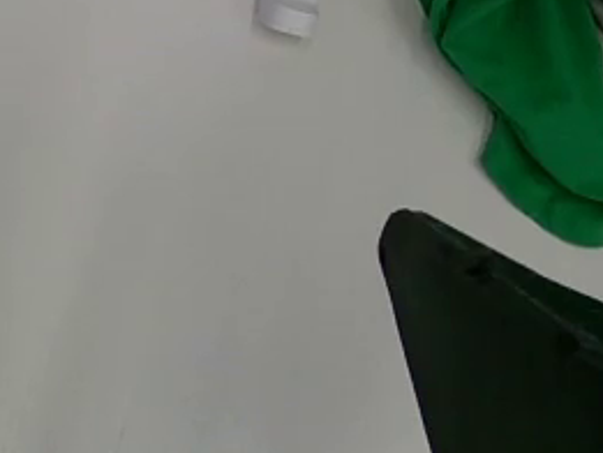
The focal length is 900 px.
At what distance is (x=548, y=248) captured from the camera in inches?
21.72

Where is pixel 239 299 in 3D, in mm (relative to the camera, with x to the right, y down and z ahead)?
(-34, 38, 487)

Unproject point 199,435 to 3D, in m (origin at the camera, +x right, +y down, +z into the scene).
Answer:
(-0.052, 0.104, 0.463)

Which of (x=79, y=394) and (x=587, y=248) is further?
(x=587, y=248)

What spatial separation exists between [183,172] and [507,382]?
39.5 centimetres

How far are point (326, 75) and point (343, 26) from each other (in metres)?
0.035

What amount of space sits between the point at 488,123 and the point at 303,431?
21.5 centimetres

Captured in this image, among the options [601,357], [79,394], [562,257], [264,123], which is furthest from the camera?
[562,257]

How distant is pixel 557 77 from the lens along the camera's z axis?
0.539 meters

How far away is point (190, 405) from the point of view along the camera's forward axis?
0.465m

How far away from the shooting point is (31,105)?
18.80 inches

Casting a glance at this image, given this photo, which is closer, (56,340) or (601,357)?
(601,357)

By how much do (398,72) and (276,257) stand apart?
0.142m

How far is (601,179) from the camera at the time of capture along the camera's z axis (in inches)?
21.72

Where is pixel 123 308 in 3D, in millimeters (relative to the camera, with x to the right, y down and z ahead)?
(-92, 42, 466)

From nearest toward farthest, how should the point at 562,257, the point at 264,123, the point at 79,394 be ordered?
the point at 79,394 < the point at 264,123 < the point at 562,257

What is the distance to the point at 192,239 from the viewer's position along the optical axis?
19.18 inches

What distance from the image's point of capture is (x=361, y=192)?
52.4cm

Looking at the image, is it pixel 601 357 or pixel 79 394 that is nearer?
pixel 601 357

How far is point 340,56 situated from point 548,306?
449 mm

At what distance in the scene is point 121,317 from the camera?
465 mm

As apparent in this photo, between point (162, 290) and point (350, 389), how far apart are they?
0.110 m

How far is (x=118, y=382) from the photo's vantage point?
0.457m
